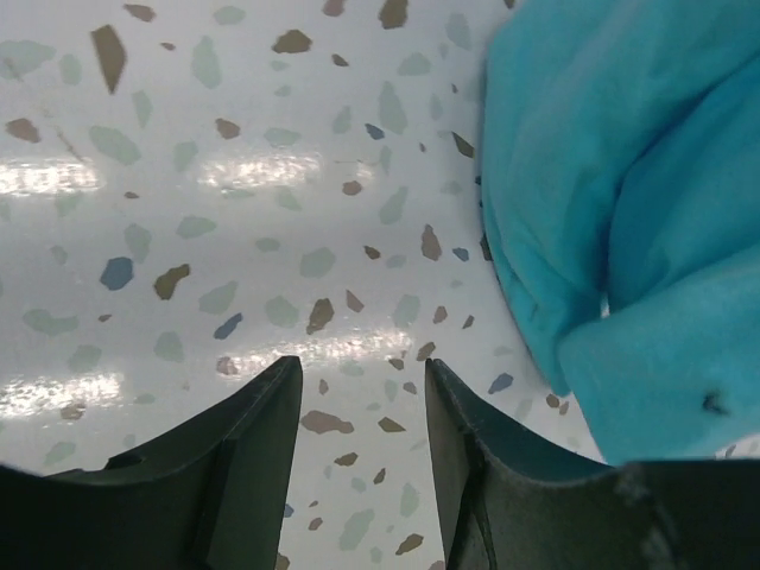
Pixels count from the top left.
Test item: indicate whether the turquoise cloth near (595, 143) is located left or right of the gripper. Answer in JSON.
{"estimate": "right"}

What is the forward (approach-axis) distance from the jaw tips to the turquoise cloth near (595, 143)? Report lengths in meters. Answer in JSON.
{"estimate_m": 0.098}

